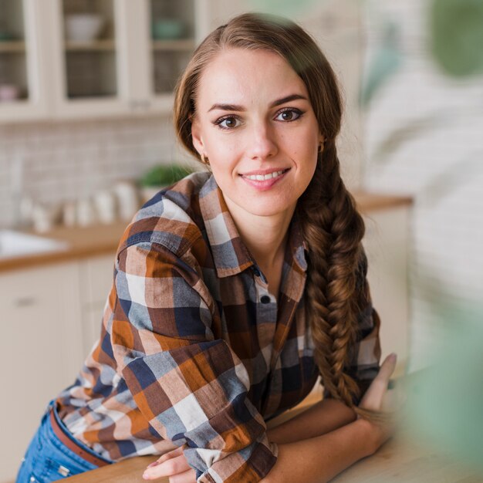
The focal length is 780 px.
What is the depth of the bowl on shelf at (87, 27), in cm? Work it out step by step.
Edge pixels: (65, 24), (104, 24)
True span ≈ 18.0 cm
Apparent span = 104 - 65 = 39 px
Depth = focal length · true span / apparent span = 780 · 18.0 / 39 = 360.0 cm
